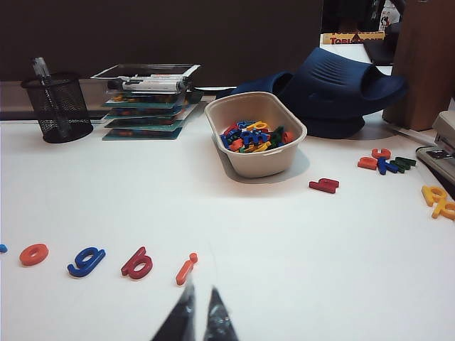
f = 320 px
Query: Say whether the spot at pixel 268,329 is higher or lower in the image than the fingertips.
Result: In the image, the spot at pixel 268,329 appears lower than the fingertips.
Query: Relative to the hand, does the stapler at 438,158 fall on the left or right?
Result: The answer is right.
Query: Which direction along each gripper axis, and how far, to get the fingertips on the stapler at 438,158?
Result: The gripper should go 267 mm right, 123 mm down and 305 mm forward.
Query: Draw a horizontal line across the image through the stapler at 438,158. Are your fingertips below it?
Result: Yep.
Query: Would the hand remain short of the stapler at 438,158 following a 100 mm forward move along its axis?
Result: Yep.
